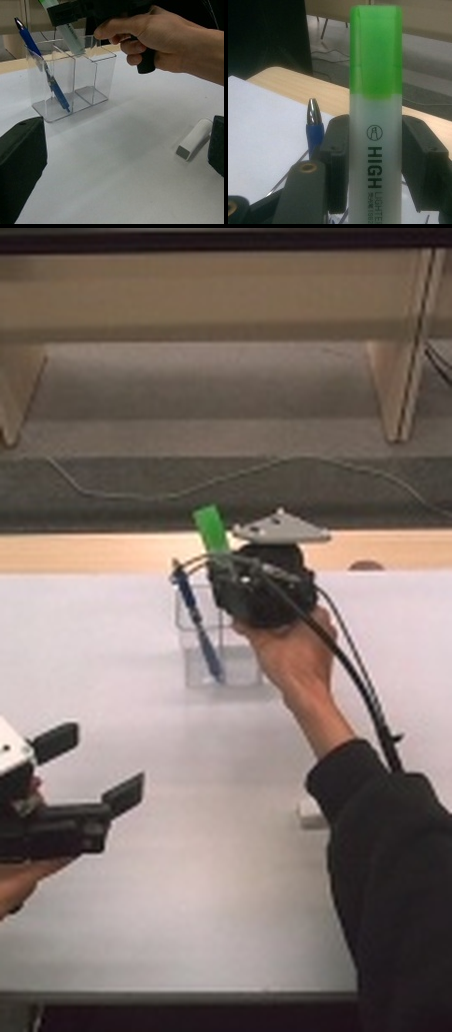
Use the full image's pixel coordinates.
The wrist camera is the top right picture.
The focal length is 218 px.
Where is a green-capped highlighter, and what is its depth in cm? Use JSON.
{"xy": [374, 122], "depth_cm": 8.0}
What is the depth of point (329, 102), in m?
0.388
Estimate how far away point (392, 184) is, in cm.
8.1
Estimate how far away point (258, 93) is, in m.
0.377
